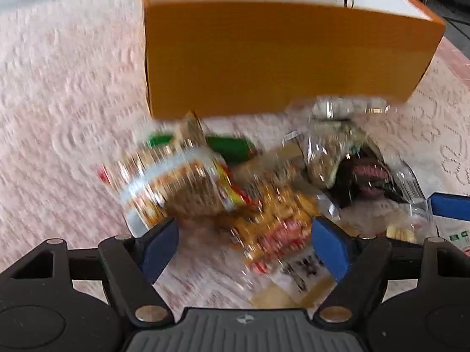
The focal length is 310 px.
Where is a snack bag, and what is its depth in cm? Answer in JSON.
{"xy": [179, 177], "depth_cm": 17.6}
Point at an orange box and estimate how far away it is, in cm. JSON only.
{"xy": [251, 27], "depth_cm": 21.7}
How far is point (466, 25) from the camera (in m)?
1.967
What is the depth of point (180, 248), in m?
0.201
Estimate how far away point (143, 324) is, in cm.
5.7
